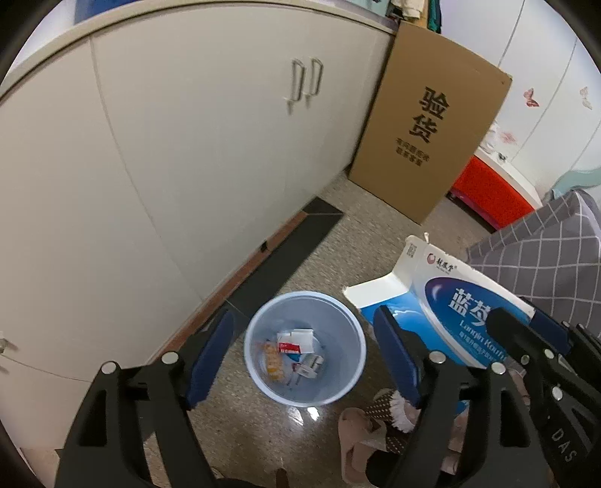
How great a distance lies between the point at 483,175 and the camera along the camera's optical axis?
91.4 centimetres

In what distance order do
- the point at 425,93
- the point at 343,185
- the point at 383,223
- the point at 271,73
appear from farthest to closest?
the point at 343,185 > the point at 383,223 > the point at 425,93 > the point at 271,73

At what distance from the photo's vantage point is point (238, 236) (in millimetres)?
595

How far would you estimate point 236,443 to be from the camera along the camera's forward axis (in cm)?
47.7

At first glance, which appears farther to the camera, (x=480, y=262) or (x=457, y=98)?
(x=457, y=98)

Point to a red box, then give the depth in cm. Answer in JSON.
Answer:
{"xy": [488, 191], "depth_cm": 94.5}

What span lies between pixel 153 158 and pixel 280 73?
270mm

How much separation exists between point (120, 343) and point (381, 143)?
3.628ft

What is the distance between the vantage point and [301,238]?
87.9cm

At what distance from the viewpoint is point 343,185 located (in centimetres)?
107.2

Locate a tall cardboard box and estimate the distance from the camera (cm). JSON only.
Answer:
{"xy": [431, 131], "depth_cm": 69.1}

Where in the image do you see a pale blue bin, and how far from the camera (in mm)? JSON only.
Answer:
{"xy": [338, 319], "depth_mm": 515}

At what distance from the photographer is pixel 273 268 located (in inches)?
31.47

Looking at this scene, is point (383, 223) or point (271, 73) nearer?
point (271, 73)

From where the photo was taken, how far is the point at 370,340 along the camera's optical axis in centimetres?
70.3

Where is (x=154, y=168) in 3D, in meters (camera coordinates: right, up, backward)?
(-0.206, 0.115, -0.259)

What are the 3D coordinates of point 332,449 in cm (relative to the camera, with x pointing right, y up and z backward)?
(9.2, -59.4, -50.0)

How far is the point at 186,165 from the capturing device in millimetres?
310

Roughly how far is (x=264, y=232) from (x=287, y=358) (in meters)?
0.392

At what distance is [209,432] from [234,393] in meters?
0.158
